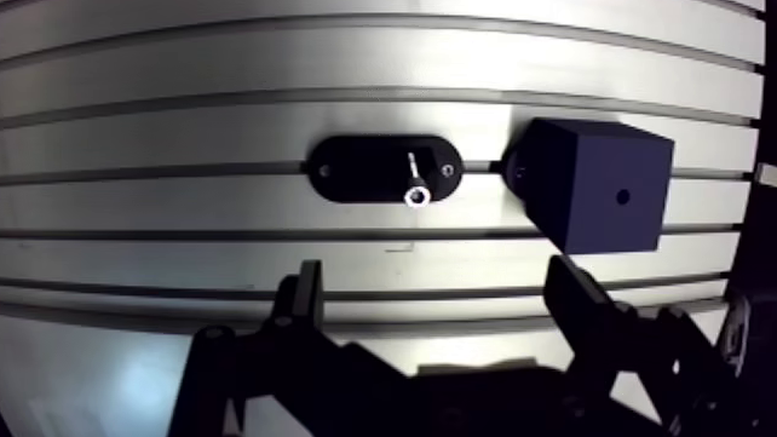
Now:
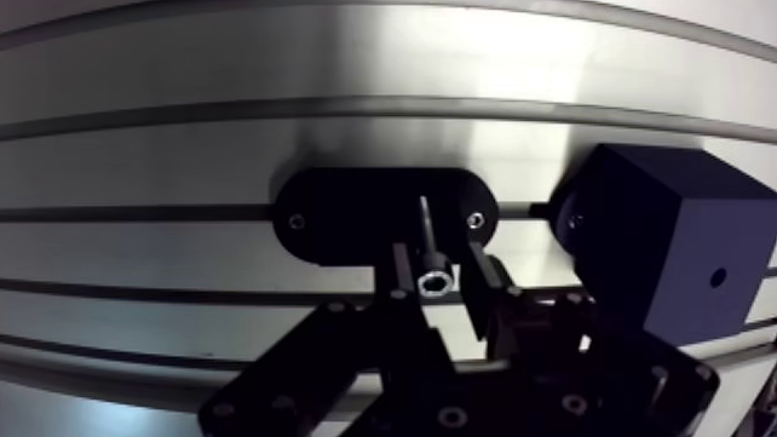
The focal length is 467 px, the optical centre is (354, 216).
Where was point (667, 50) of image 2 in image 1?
[583, 51]
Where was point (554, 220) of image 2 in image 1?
[505, 173]
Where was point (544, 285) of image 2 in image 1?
[503, 225]
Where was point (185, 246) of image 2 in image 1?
[240, 194]
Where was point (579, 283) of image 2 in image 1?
[531, 225]
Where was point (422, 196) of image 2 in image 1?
[410, 152]
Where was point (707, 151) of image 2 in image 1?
[622, 122]
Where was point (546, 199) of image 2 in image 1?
[499, 158]
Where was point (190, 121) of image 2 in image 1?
[251, 102]
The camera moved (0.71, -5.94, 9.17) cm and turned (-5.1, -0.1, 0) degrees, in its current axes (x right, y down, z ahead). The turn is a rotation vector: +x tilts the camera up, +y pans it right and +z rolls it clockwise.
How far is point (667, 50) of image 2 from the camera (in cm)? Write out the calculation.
Same point in image 1: (583, 51)
Lens distortion: too large to triangulate
Depth by eye: about 18.2 cm
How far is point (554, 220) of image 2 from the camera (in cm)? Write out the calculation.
Same point in image 1: (505, 173)
Lens distortion: too large to triangulate
Depth by eye: about 21.2 cm
